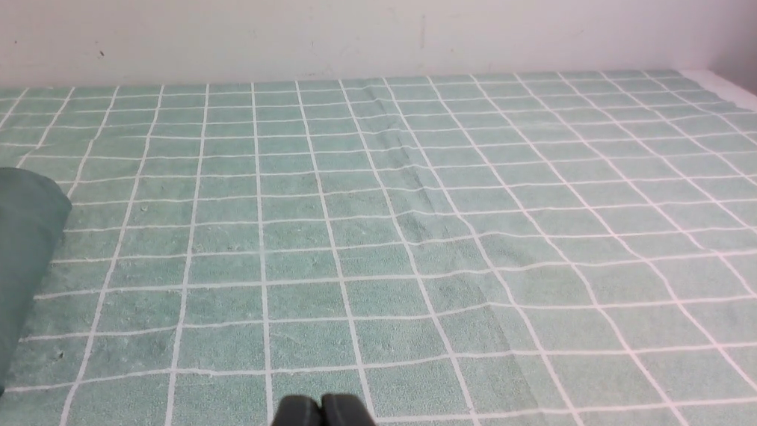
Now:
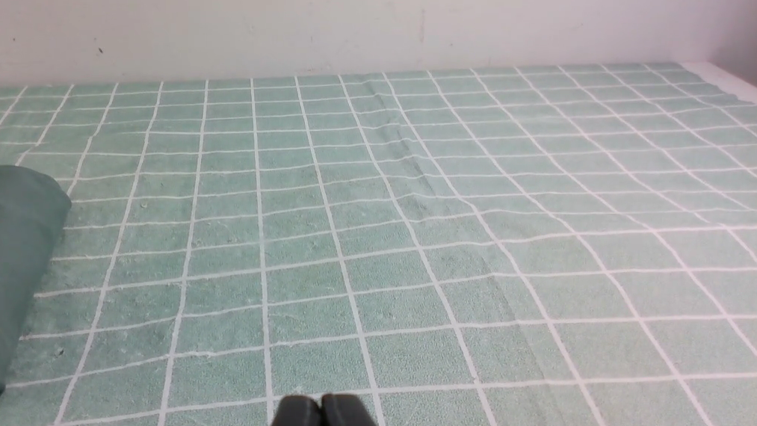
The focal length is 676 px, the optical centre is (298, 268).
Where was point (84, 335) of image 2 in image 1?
[83, 338]
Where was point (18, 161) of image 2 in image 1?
[19, 163]
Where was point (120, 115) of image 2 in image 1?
[121, 118]
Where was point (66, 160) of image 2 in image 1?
[67, 163]
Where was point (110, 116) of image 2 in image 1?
[111, 119]
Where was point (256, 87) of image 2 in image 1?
[257, 92]
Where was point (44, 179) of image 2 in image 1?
[45, 182]
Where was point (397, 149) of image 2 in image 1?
[397, 157]
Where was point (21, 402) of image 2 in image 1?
[21, 407]
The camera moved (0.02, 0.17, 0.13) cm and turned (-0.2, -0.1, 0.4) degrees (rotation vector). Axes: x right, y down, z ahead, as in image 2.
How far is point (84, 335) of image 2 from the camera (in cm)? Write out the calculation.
Same point in image 1: (83, 338)
Lens distortion: small
Corrected for the turn = (83, 338) rotated by (0.2, 0.1, -0.4) degrees = (85, 337)
Parallax in y = 337 - 335 = 2 px, too small to triangulate
Depth ≈ 37.1 cm
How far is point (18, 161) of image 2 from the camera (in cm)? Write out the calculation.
Same point in image 1: (19, 163)
Lens distortion: small
Corrected for the turn = (19, 163) rotated by (0.2, 0.1, -0.4) degrees = (19, 163)
Parallax in y = 163 - 161 = 2 px, too small to triangulate
Depth ≈ 56.8 cm
